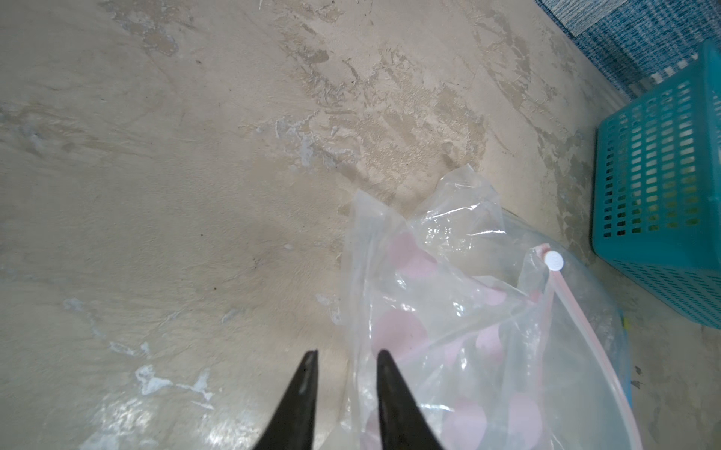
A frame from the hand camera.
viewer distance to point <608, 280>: 329 millimetres.
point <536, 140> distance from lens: 308 millimetres.
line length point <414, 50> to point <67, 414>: 339 millimetres.
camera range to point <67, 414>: 122 millimetres.
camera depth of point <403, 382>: 79 millimetres.
